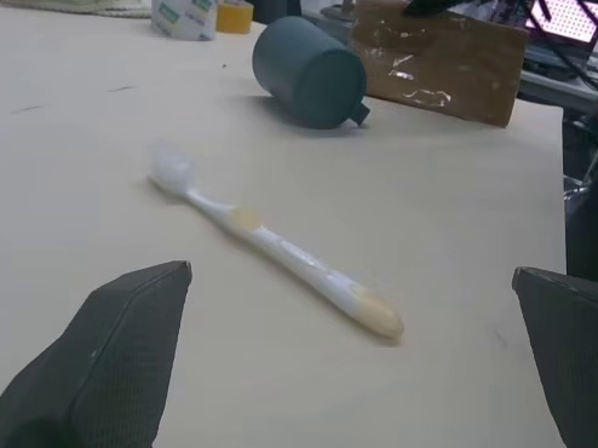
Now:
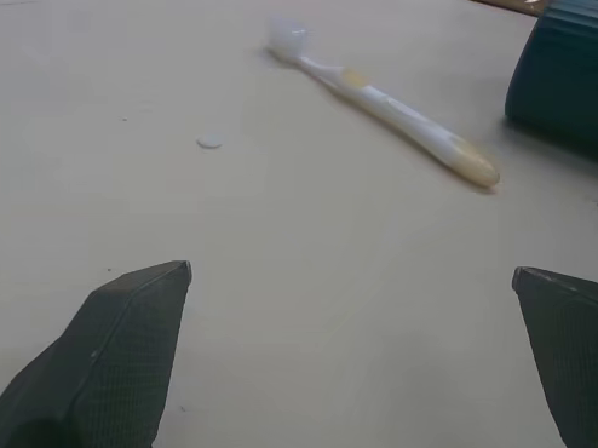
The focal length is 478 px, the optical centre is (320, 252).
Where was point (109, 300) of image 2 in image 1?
on the gripper
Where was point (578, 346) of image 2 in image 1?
on the gripper
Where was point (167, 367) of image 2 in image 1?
on the gripper
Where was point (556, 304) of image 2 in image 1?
on the gripper
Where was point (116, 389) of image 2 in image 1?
on the gripper
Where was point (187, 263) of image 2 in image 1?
on the gripper
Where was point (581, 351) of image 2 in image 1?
on the gripper
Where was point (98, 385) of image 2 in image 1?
on the gripper
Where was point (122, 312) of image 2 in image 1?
on the gripper
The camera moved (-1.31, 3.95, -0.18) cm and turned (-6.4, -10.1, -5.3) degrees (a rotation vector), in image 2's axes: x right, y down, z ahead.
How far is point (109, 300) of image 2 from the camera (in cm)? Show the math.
Same point in image 1: it moves with the camera, so can't triangulate
Depth ≈ 7.2 cm
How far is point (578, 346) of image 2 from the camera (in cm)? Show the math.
Same point in image 1: it moves with the camera, so can't triangulate
Depth ≈ 7.6 cm
